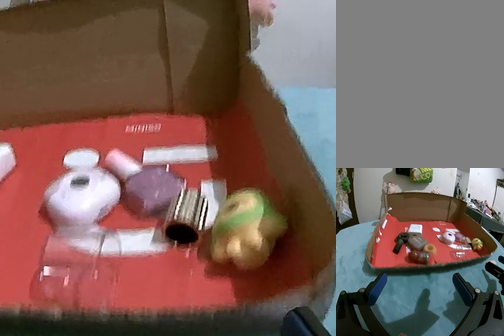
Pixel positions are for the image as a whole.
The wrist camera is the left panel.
(1) Estimate the distance from the camera to the cardboard tray at (300, 162).
(a) 0.179 meters
(b) 0.319 meters
(c) 0.567 meters
(d) 0.101 meters
Solution: a
(2) Need the camera-distance difference: the spot at pixel (310, 72) minus the spot at pixel (151, 277).
(a) 1.146 meters
(b) 1.697 meters
Solution: a
(3) How far does the camera sit from the spot at pixel (286, 141)?
(a) 0.347 meters
(b) 0.205 meters
Solution: b
(4) I need to know which is nearer the camera, the spot at pixel (159, 261) or the spot at pixel (276, 67).
(a) the spot at pixel (276, 67)
(b) the spot at pixel (159, 261)
Solution: b
(5) hey which is further back, the spot at pixel (31, 122) or the spot at pixel (15, 158)
(a) the spot at pixel (15, 158)
(b) the spot at pixel (31, 122)
Solution: b
(6) What's the spatial distance between the cardboard tray at (300, 162) and the spot at pixel (15, 158)?
(a) 0.528 meters
(b) 0.261 meters
Solution: b
(7) Roughly how far is the spot at pixel (286, 141) from the spot at pixel (159, 261) in the actual scene?
(a) 0.035 meters
(b) 0.180 meters
(c) 0.104 meters
(d) 0.060 meters
Solution: c
